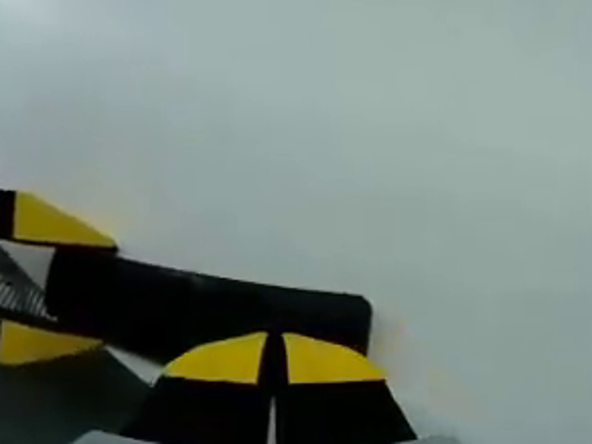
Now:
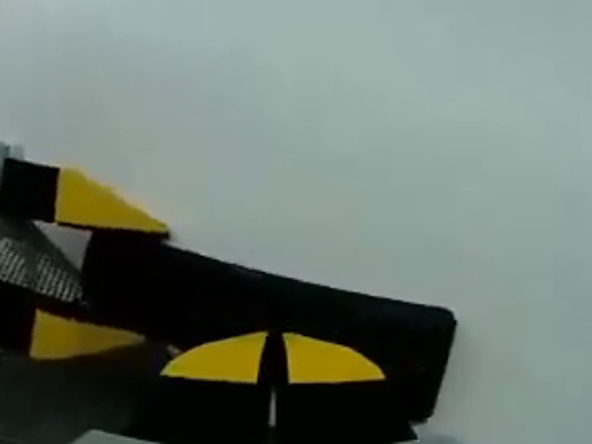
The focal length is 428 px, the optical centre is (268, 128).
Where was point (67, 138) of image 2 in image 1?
[41, 165]
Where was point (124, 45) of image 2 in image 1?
[92, 72]
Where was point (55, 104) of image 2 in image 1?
[29, 133]
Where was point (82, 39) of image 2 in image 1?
[53, 68]
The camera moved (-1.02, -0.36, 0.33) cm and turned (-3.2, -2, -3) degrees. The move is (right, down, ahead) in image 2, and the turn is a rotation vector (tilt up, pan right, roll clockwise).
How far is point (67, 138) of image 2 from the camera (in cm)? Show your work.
In image 1: (41, 165)
Lens distortion: too large to triangulate
Depth by eye ≈ 22.7 cm
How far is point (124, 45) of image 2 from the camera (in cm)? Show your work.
In image 1: (92, 72)
Lens distortion: too large to triangulate
Depth by eye ≈ 23.1 cm
